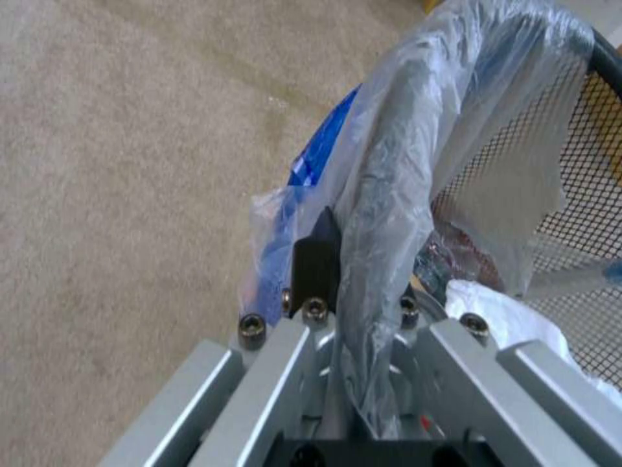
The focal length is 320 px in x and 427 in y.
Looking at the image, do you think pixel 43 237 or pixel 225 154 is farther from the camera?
pixel 225 154

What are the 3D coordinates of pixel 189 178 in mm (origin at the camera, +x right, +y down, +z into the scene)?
(-200, -64, 521)

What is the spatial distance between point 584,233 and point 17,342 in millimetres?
548

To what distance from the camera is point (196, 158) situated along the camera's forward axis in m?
0.538

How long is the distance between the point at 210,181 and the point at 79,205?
0.186 metres

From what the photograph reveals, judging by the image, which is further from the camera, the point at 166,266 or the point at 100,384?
the point at 166,266

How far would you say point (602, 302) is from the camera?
0.600 feet

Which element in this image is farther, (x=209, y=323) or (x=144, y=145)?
(x=144, y=145)

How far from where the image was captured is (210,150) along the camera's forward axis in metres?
0.554

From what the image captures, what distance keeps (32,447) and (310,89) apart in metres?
0.615

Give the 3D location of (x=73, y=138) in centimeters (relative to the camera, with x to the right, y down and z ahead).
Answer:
(-36.3, -10.5, 48.0)

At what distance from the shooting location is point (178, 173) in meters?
0.518

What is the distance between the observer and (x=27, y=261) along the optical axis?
15.92 inches

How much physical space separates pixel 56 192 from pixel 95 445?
265mm

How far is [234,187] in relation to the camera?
0.543 meters

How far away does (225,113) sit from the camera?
59.3 cm

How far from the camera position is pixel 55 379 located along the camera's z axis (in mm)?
371
